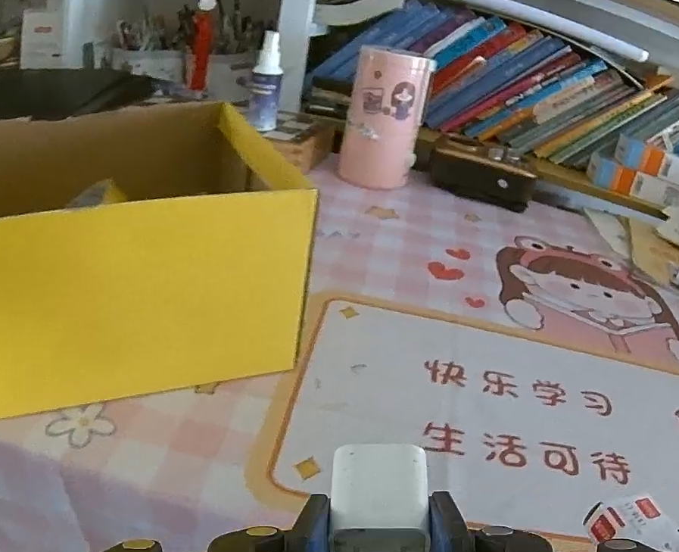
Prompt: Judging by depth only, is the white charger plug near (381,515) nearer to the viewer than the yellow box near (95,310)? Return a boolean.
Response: true

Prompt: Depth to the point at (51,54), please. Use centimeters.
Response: 86.9

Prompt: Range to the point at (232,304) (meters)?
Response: 0.304

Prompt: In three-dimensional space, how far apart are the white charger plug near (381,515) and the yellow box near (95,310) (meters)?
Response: 0.202

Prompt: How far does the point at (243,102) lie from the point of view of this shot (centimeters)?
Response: 92.7

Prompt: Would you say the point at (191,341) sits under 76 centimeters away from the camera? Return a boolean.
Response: true

